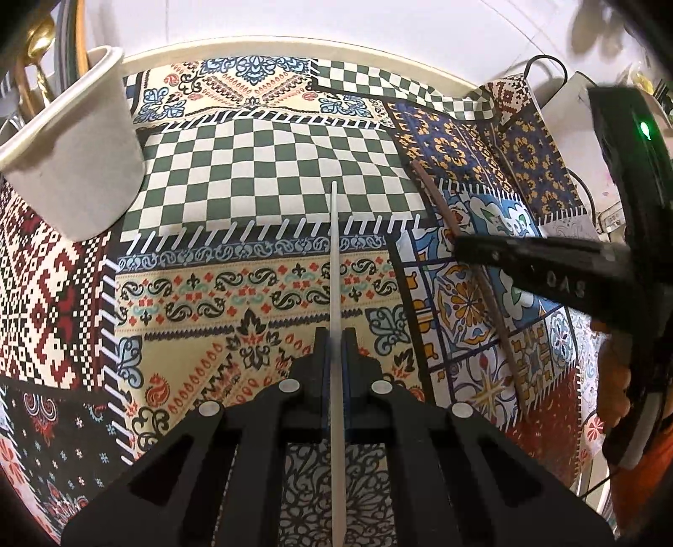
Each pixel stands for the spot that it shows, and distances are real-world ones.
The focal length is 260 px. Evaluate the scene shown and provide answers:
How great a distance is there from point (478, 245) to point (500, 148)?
0.229 meters

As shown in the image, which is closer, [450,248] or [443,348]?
[443,348]

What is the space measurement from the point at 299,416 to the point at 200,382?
68 mm

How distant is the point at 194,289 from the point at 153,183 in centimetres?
8.3

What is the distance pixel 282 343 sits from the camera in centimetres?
12.2

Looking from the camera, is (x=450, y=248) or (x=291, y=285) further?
(x=450, y=248)

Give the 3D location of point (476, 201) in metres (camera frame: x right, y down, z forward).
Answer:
(0.129, -0.064, 0.207)

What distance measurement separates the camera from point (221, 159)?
15.1cm

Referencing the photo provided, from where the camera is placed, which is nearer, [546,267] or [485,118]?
[546,267]

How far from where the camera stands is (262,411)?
63 mm

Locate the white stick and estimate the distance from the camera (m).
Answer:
[335,253], 0.144 m

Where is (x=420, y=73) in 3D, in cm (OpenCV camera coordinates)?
(10.5, -24.7, 24.1)

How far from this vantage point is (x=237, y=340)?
116mm

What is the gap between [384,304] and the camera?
14.6 centimetres

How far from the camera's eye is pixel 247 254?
5.24 inches

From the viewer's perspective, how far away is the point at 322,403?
6.8 cm

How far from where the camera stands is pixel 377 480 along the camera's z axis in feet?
0.347
